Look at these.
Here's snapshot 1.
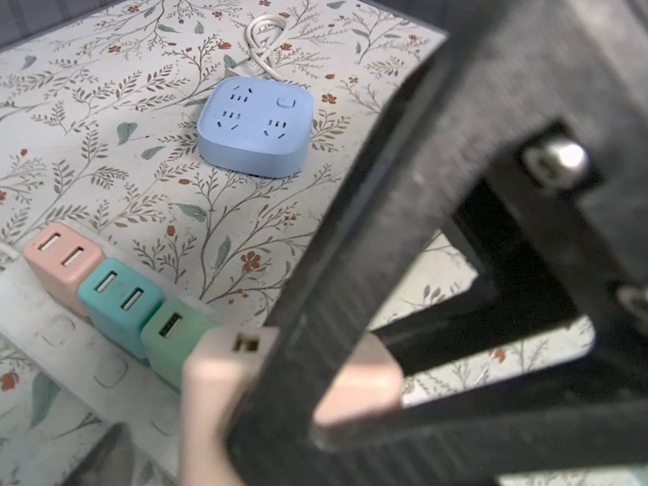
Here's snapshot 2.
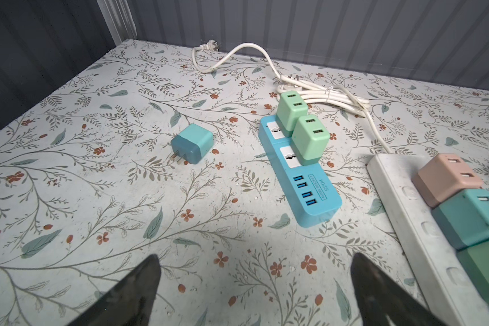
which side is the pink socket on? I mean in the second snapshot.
Right.
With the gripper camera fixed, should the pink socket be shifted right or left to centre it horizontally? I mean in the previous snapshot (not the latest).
Right.
